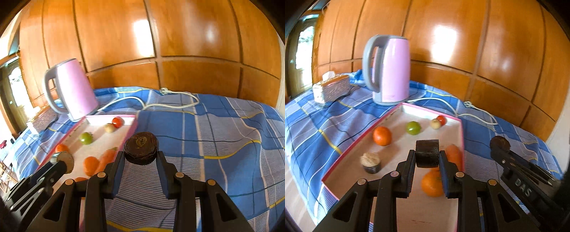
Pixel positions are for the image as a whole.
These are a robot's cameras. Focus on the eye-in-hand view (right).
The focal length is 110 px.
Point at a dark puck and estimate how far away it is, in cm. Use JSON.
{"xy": [427, 153], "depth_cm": 11.4}
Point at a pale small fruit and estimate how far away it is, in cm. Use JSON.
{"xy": [435, 123], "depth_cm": 28.0}
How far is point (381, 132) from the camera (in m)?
0.19
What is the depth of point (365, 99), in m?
0.37
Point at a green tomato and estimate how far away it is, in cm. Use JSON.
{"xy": [413, 127], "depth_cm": 23.7}
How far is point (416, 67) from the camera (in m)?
0.48
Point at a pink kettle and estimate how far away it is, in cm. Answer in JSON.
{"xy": [389, 69], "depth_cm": 29.2}
